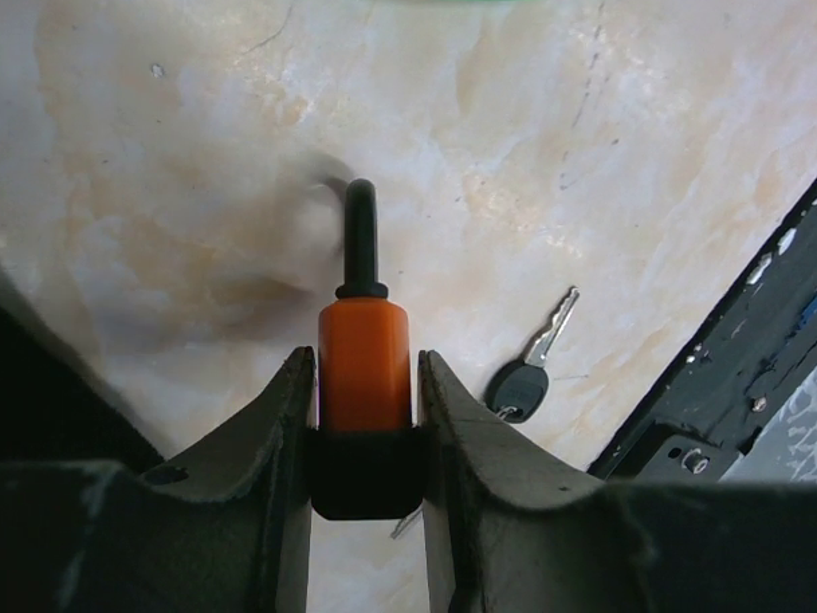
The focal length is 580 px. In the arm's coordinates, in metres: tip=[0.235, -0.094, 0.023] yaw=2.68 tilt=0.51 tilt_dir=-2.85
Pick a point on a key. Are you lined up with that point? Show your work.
Key: at (521, 381)
Going straight down, the gripper lands at: (343, 325)
Offset right in the picture: about 0.067 m
Offset up in the picture: about -0.041 m
Picture right, in the arm's axes = (cos(yaw), sin(yaw)) = (cos(2.68), sin(2.68)) = (-0.895, 0.445)
Picture up, in the arm's axes = (-sin(yaw), cos(yaw)) = (-0.445, -0.895)
Move = offset right * picture right + offset up * picture up = 0.067 * (-0.895, 0.445) + (-0.041) * (-0.445, -0.895) = (-0.042, 0.067) m
Target = tip + move = (0.235, -0.094) + (-0.042, 0.067) = (0.193, -0.027) m
Length of the move = sqrt((-0.042)^2 + 0.067^2) = 0.079 m
Lined up (within 0.02 m)? 0.079 >= 0.02, so no
